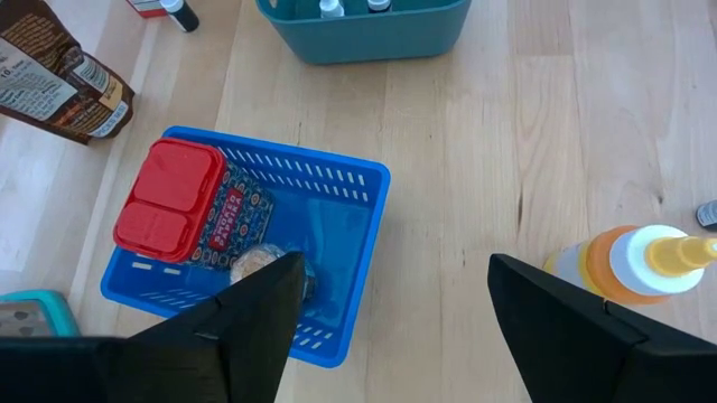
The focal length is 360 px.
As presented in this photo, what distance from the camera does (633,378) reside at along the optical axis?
5.6 centimetres

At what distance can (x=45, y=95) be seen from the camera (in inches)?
10.21

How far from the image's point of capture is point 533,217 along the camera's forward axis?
0.799ft

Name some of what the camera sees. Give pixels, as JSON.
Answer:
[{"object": "blue tray", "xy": [348, 292]}]

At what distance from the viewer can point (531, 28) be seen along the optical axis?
0.929ft

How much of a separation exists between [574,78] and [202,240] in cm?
27.8

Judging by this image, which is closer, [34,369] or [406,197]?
[34,369]

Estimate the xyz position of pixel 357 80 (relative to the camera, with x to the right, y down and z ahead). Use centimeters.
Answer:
(-0.3, -10.1, 29.3)

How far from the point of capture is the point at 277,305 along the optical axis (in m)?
0.082

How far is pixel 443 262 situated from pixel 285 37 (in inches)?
7.74

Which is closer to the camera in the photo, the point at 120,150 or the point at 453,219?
the point at 453,219

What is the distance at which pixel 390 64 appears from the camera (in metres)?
0.293

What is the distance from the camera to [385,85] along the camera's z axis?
0.944 ft

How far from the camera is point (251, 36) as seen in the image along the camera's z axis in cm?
32.1

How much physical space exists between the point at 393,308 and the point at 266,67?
0.224m

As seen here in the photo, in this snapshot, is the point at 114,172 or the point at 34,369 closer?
the point at 34,369

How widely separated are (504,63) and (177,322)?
0.289 metres

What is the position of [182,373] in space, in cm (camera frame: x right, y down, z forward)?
(-2.4, 2.3, 4.8)
